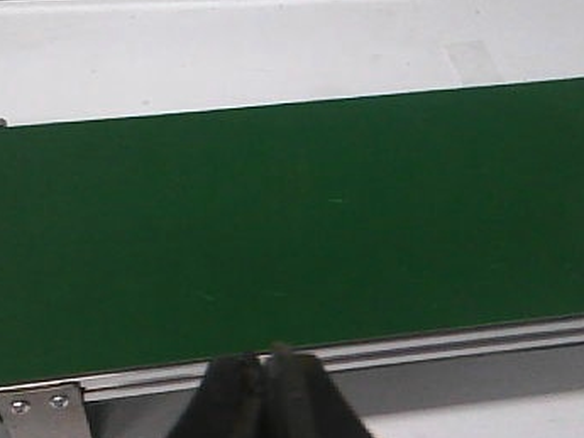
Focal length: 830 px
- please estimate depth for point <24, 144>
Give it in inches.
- approximately 16.2 in
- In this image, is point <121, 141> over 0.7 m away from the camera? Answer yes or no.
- no
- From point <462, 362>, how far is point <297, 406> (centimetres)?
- approximately 34.3 cm
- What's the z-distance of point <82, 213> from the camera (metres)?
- approximately 0.385 m
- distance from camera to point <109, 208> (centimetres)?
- approximately 38.8 cm
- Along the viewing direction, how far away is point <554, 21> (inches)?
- approximately 24.0 in
